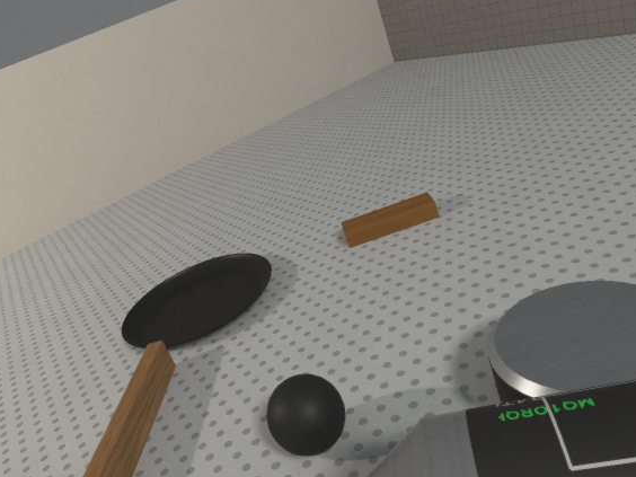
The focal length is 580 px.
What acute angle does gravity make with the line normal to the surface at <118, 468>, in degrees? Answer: 90 deg
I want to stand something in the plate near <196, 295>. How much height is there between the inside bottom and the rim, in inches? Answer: 0.3in
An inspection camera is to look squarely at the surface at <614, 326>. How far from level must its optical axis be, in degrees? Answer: 90 deg
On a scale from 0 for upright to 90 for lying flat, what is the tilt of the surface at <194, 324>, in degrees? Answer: 90 deg
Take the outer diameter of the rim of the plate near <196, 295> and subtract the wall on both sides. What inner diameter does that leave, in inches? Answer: 5.3in
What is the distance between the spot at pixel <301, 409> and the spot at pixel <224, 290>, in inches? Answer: 9.1in
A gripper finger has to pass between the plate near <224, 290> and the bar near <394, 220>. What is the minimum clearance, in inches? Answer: 2.6in
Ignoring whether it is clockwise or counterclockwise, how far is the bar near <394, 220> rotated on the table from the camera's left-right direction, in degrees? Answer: 5 deg
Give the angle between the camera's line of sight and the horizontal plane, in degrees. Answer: 23 deg
